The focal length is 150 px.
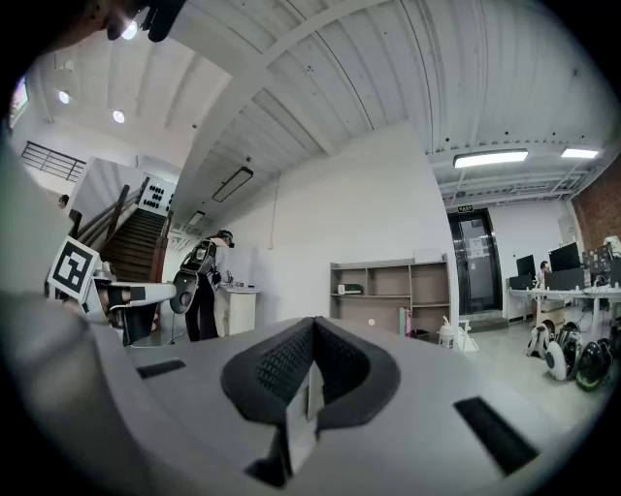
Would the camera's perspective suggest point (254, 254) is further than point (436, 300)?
Yes

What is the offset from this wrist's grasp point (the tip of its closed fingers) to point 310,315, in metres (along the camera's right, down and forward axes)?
(-0.027, 0.636, 1.285)

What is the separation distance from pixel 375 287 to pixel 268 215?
1.817 metres

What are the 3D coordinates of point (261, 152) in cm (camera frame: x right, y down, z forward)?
(-76.1, -138.7, 187.3)

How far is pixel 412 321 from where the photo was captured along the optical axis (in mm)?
848

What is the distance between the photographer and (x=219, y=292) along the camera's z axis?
5.710ft

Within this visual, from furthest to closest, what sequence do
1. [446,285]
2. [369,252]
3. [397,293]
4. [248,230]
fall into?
1. [248,230]
2. [369,252]
3. [397,293]
4. [446,285]

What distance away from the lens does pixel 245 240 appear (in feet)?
8.059

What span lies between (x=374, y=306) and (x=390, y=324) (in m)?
0.186

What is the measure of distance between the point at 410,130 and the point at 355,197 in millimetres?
1019

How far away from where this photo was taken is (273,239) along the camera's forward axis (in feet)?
6.513

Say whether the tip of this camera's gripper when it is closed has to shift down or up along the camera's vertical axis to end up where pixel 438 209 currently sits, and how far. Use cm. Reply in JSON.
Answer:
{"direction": "up", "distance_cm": 34.6}

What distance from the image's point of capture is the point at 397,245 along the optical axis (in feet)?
3.546

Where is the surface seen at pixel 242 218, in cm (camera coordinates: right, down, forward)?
(-142.8, -57.0, 274.5)

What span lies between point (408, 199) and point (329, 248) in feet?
2.809

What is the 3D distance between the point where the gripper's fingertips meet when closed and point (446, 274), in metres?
1.101

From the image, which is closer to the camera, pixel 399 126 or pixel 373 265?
pixel 373 265

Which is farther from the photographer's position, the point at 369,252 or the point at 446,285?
the point at 369,252

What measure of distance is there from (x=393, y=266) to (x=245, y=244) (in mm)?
2293

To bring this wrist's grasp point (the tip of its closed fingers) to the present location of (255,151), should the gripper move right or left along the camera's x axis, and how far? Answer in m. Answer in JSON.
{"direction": "left", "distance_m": 0.834}

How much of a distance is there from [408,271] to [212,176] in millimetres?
3207

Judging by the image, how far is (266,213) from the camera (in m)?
2.246

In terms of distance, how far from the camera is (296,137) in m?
1.648

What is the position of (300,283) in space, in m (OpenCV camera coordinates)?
(-0.141, 0.396, 1.554)

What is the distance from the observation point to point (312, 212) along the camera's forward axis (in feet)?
5.492

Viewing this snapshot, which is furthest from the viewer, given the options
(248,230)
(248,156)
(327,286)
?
(248,230)

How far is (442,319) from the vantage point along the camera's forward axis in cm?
74.0
